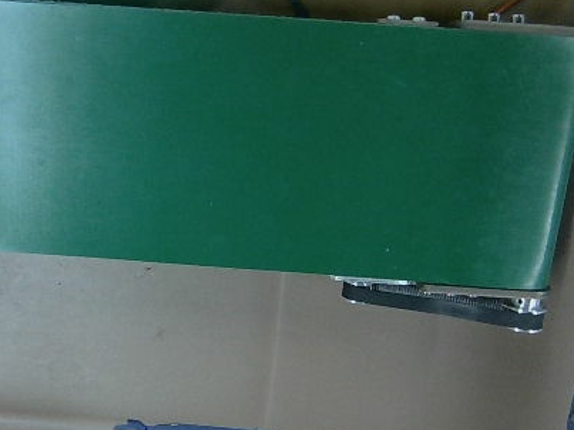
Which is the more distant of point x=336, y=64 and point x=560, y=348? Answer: point x=560, y=348
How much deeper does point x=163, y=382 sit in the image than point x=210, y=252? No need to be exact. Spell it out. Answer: ten centimetres
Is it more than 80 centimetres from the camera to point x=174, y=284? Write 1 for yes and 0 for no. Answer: 0
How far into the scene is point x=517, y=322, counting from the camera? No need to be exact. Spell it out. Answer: forty-three centimetres
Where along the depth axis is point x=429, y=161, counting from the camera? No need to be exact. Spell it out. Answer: thirty-nine centimetres
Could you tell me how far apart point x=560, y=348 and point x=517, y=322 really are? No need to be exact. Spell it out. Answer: ten centimetres
